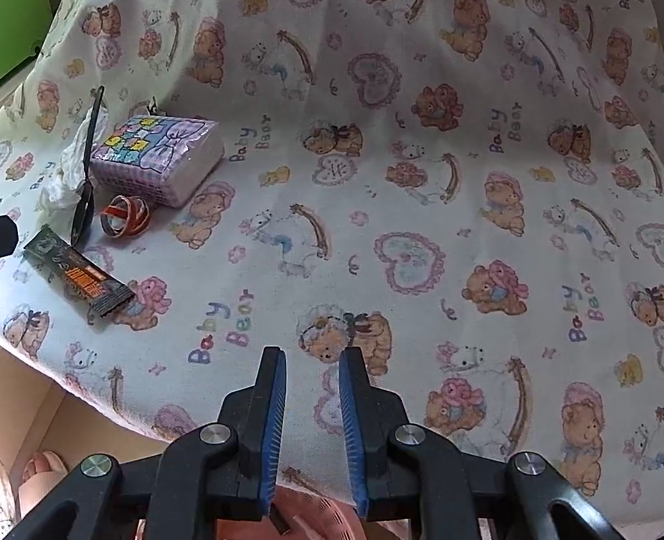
Q1. Tell me if the surface at <64, 16> is beyond 0.7 meters from the camera. Return a boolean.
A1. false

Q2. In this picture, how far from the camera is the surface at <547, 442>, in m? Roughly is fine.
A2. 0.13 meters

Q3. I want to know how far the surface at <165, 398> is from the surface at <146, 16>. Give it in m. Roughly is fine.
A3. 0.26 meters

Q4. the depth at the surface at <165, 398>, in m? Roughly is fine.
A4. 0.14 meters

